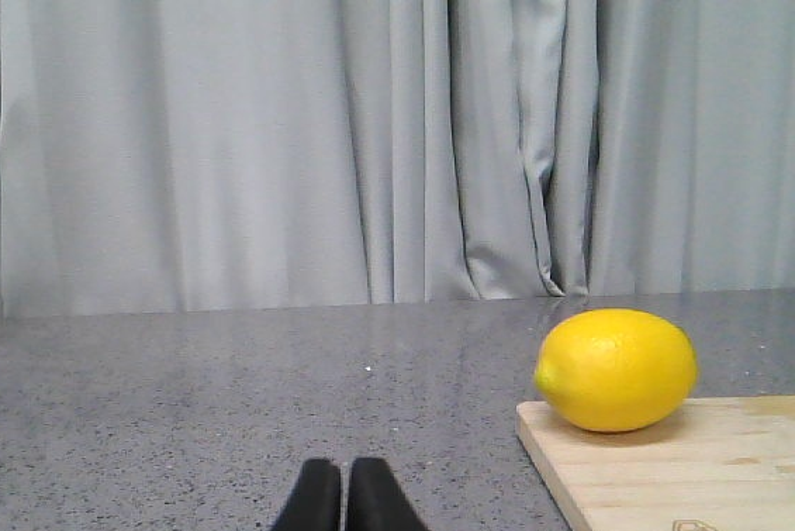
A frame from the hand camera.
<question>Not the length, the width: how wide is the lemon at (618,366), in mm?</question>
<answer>81mm</answer>
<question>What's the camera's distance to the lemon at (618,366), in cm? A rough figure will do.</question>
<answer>34cm</answer>
